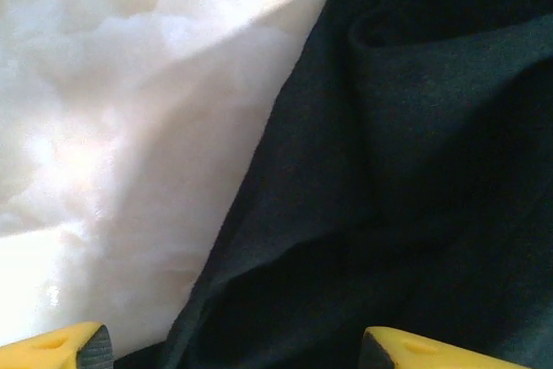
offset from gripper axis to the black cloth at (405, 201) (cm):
right by 4.8, then up by 1.9
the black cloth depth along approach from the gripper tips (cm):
3.6
